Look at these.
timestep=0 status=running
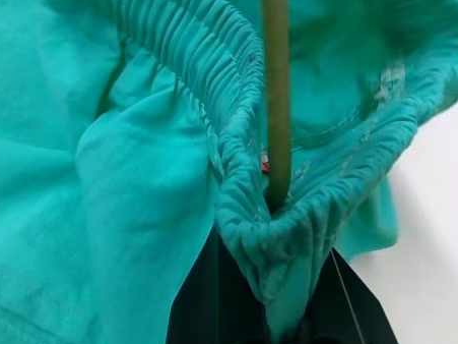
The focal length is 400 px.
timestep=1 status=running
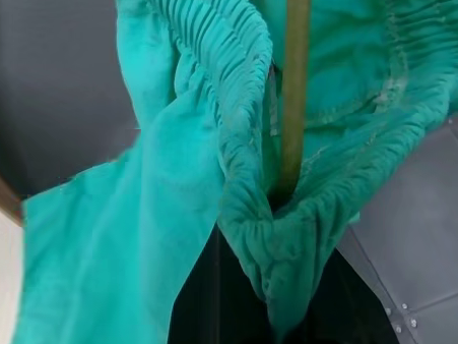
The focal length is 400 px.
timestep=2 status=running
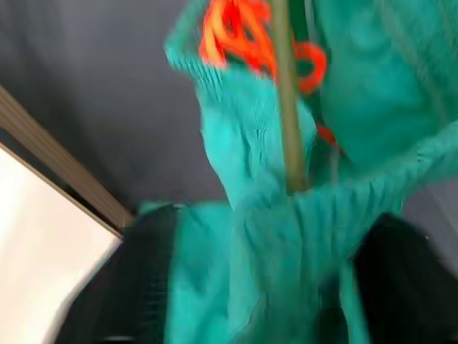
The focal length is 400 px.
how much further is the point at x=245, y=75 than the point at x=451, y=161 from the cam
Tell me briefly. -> by 3.3 centimetres
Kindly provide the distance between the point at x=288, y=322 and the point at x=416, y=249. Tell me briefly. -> Close to 2.8 centimetres.
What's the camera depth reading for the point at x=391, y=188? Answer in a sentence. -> The camera is 7.4 centimetres from the point at x=391, y=188.
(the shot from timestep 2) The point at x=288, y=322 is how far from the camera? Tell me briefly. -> Around 8.0 centimetres.
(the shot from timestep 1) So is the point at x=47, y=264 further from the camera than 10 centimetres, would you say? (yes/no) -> yes
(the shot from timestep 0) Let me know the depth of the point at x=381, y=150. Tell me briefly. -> About 6.7 centimetres from the camera.
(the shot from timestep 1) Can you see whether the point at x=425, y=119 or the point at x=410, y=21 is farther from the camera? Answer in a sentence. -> The point at x=410, y=21 is farther.
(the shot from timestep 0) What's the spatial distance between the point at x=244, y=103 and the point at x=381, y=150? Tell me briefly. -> approx 2.6 centimetres
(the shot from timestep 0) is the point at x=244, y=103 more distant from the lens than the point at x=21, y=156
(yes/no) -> no
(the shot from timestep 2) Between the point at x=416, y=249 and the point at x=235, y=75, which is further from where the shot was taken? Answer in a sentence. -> I'd go with the point at x=235, y=75.
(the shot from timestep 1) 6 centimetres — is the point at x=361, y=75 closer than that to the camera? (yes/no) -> no
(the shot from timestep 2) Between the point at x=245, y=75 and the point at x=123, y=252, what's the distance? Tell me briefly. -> Estimated: 5.8 centimetres.
